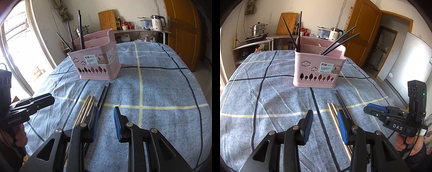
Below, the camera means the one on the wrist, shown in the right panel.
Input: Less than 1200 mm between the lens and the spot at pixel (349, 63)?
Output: Yes
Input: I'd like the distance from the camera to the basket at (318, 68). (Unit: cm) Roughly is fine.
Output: Around 22 cm.
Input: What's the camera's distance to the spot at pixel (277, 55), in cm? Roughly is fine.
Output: It's 37 cm away.
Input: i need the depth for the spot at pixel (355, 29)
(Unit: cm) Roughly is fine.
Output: Estimated at 110 cm.
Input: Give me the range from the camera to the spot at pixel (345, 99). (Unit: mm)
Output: Approximately 258 mm.
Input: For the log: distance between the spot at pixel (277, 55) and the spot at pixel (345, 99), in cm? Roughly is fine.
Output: Somewhere around 42 cm.
